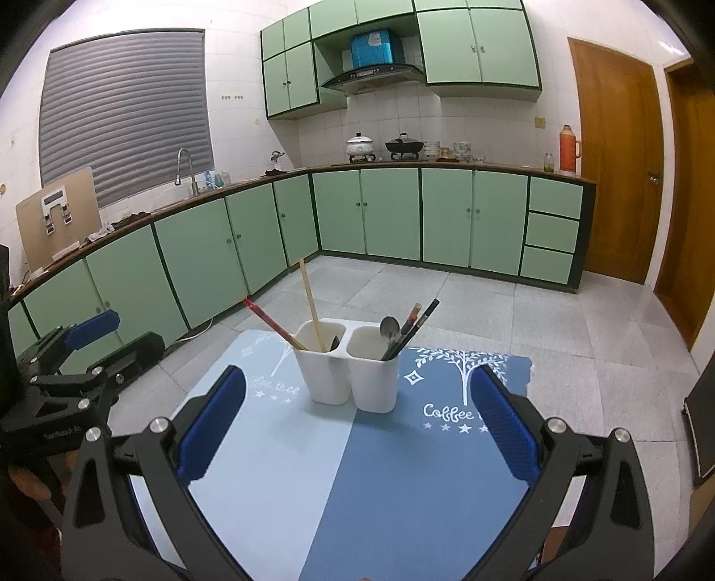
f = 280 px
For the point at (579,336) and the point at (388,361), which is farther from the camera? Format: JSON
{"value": "point at (579,336)"}
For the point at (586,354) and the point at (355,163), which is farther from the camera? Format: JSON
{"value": "point at (355,163)"}
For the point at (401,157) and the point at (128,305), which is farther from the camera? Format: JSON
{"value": "point at (401,157)"}
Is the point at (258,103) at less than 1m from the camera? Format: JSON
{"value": false}
